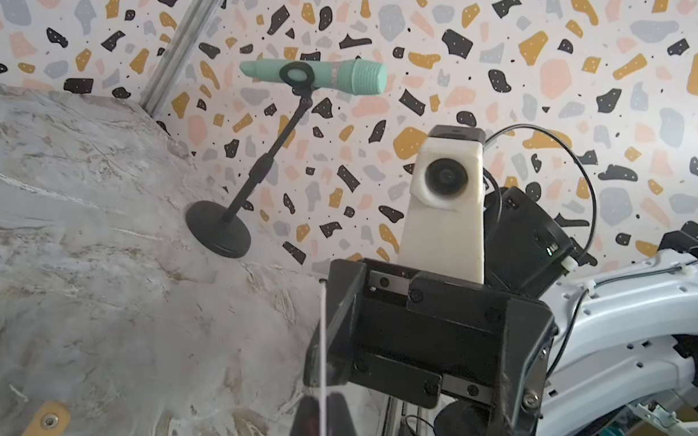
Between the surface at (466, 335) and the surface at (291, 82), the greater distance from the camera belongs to the surface at (291, 82).
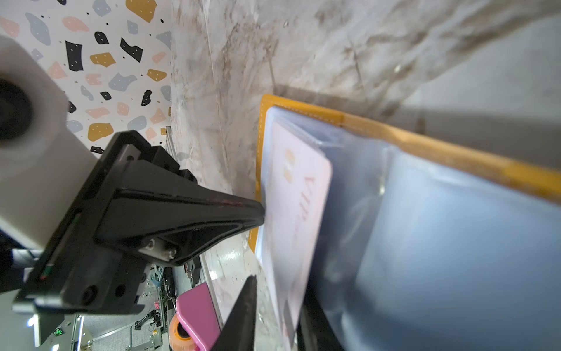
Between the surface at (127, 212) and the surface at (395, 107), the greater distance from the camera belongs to the surface at (127, 212).
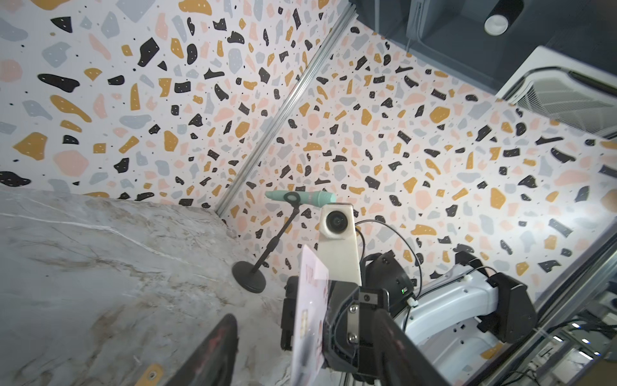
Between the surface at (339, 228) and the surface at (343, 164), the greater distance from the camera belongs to the surface at (343, 164).
